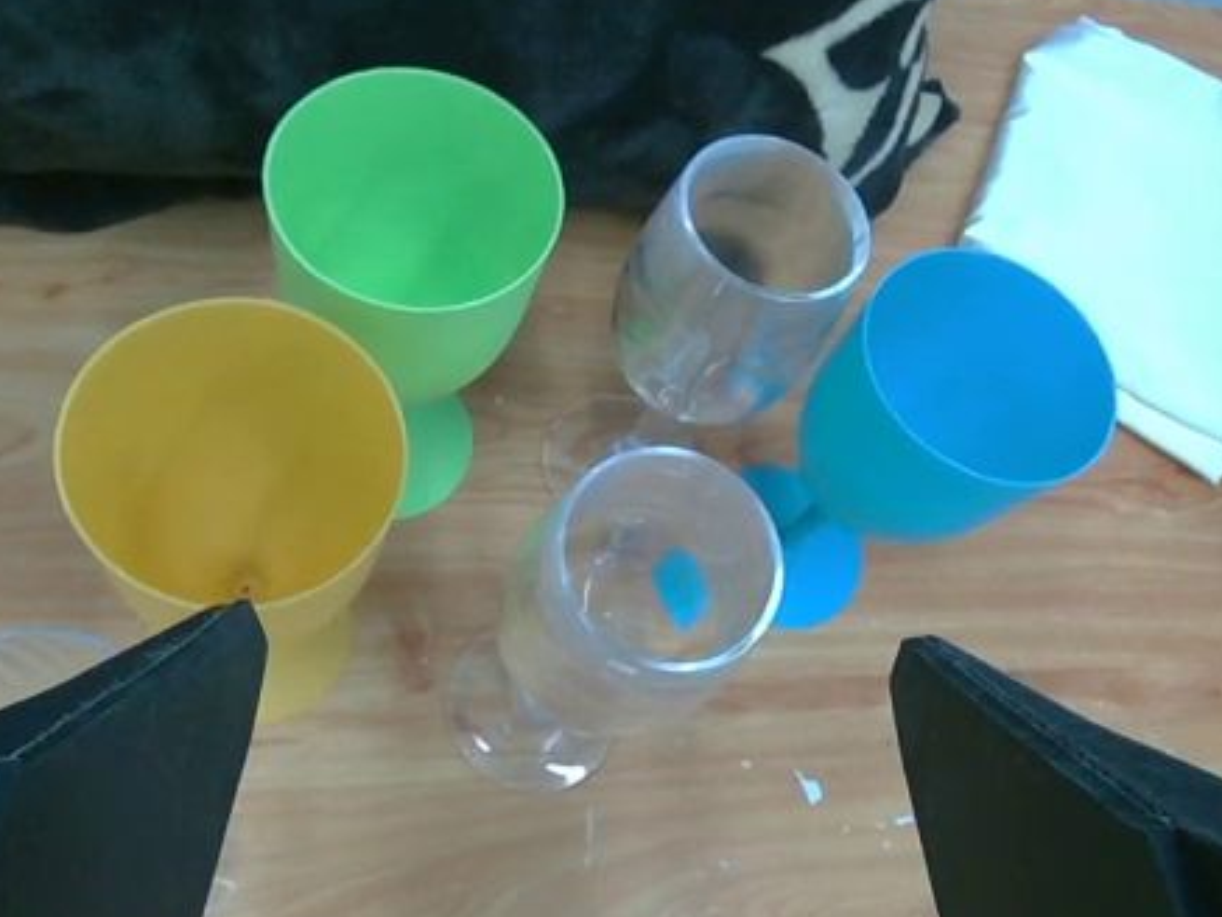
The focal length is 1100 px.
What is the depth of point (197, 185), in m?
0.473
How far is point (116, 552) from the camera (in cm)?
28.8
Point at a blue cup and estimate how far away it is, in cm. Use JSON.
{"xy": [963, 401], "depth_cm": 37.2}
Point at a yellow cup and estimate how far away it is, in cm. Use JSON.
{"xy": [230, 443], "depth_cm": 33.0}
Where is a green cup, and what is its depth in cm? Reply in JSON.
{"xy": [415, 205], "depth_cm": 36.5}
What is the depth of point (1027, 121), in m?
0.592
